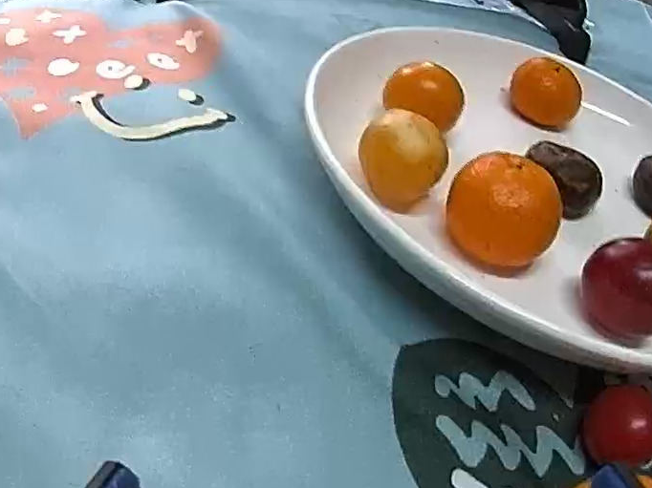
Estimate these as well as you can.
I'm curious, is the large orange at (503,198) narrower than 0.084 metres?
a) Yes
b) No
a
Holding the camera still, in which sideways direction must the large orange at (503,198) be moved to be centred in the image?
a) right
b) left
b
